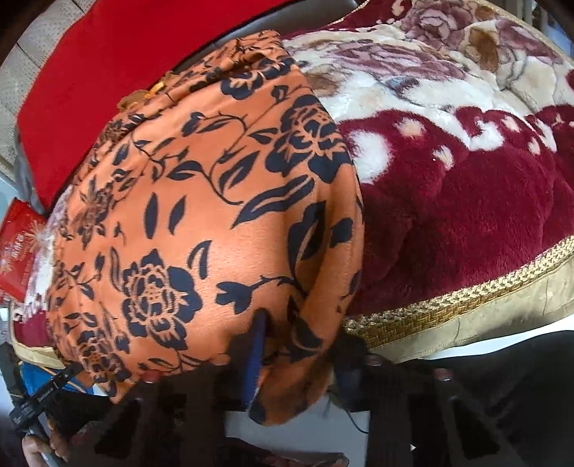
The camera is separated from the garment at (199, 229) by 12 cm.
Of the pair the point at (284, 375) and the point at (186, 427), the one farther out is the point at (284, 375).
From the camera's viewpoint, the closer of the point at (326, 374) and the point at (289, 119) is the point at (326, 374).
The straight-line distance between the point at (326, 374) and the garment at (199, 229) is 10 cm.
